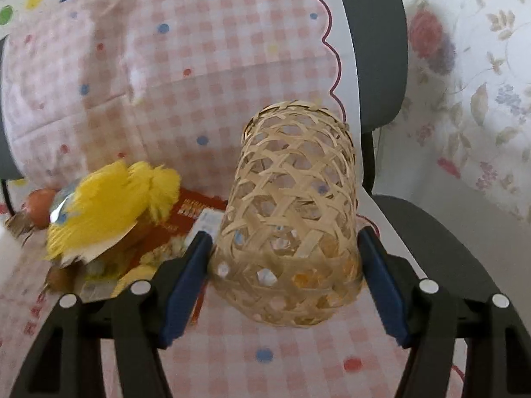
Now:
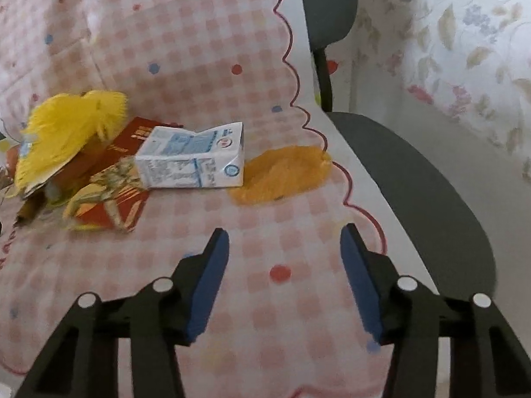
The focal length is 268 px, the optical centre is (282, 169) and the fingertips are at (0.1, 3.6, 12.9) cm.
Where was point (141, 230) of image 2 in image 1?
[206, 323]
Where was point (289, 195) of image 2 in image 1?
[352, 291]
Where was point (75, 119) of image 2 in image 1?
[125, 197]
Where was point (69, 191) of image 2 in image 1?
[113, 266]
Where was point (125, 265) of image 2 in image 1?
[193, 359]
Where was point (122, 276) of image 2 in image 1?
[192, 369]
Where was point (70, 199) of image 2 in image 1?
[117, 278]
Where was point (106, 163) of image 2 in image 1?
[155, 240]
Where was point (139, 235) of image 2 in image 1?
[205, 328]
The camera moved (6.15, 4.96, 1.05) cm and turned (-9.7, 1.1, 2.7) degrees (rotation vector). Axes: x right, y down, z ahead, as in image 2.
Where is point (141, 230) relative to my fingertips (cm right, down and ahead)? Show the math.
Match in image 1: (206, 323)
Lens distortion: too large to triangulate
Depth by eye ≈ 21.7 cm
Right of the camera ≈ -13.0 cm
Down from the camera ≈ 5.6 cm
Offset = (right, down, depth) − fingertips = (-13.0, 5.6, 21.7) − (0.1, 3.6, 12.9) = (-13.1, 2.0, 8.8) cm
Would the fingertips close on that exact spot? no
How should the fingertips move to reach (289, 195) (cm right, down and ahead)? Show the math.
Match in image 1: (352, 291)
Lens distortion: too large to triangulate
Depth by eye ≈ 24.4 cm
Right of the camera = (x − centre x) × depth / focal length = (289 − 282) × 24.4 / 268 = 0.6 cm
Down from the camera = (y − centre y) × depth / focal length = (195 − 169) × 24.4 / 268 = 2.4 cm
Offset = (right, down, depth) − fingertips = (0.6, 2.4, 24.4) − (0.1, 3.6, 12.9) = (0.5, -1.2, 11.5) cm
Would the fingertips close on that exact spot? no
